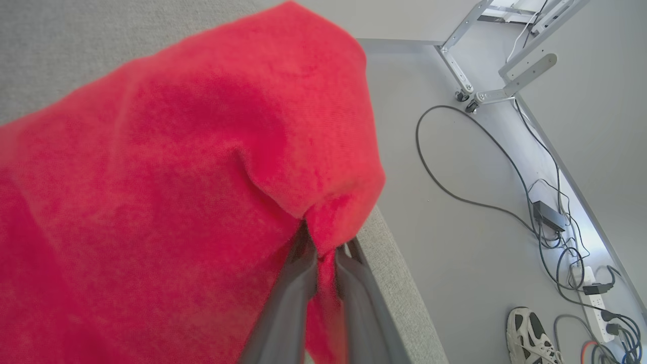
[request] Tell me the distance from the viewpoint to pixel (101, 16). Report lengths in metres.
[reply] about 0.183 m
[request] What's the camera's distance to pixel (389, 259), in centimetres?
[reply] about 18.4 cm
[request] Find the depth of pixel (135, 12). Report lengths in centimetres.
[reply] about 19.6 cm
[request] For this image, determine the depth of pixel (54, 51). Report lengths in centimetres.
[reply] about 15.6 cm
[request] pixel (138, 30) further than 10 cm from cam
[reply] yep
